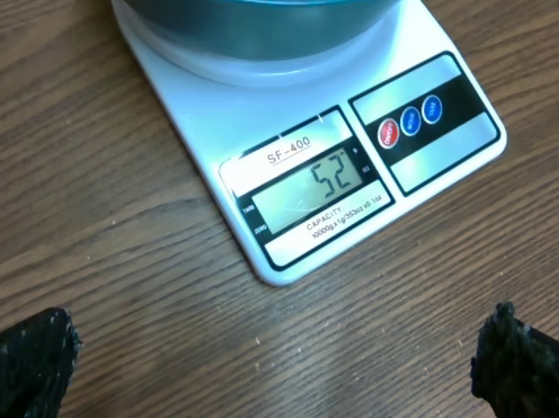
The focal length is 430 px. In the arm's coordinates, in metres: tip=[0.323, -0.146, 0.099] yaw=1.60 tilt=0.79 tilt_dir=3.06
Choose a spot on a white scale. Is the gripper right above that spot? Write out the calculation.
White scale: at (332, 135)
Where the gripper would land: (256, 330)
Error right in the picture: about 0.033 m
Error up in the picture: about 0.089 m
Picture right, in the arm's axes = (cos(yaw), sin(yaw)) = (cos(1.60), sin(1.60)) = (-0.029, 1.000)
Picture up, in the arm's axes = (-sin(yaw), cos(yaw)) = (-1.000, -0.029)
Move = error right * picture right + error up * picture up = 0.033 * (-0.029, 1.000) + 0.089 * (-1.000, -0.029) = (-0.090, 0.030) m
Target = tip + move = (0.323, -0.146) + (-0.090, 0.030) = (0.233, -0.116) m
Length of the move = sqrt((-0.090)^2 + 0.030^2) = 0.095 m
Lined up (within 0.02 m)? 0.095 >= 0.02, so no
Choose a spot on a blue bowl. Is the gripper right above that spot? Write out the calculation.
Blue bowl: at (239, 26)
Where the gripper would land: (256, 330)
Error right in the picture: about -0.014 m
Error up in the picture: about 0.096 m
Picture right, in the arm's axes = (cos(yaw), sin(yaw)) = (cos(1.60), sin(1.60)) = (-0.029, 1.000)
Picture up, in the arm's axes = (-sin(yaw), cos(yaw)) = (-1.000, -0.029)
Move = error right * picture right + error up * picture up = -0.014 * (-0.029, 1.000) + 0.096 * (-1.000, -0.029) = (-0.096, -0.017) m
Target = tip + move = (0.323, -0.146) + (-0.096, -0.017) = (0.227, -0.163) m
Length of the move = sqrt((-0.096)^2 + (-0.017)^2) = 0.097 m
Lined up (within 0.02 m)? 0.097 >= 0.02, so no
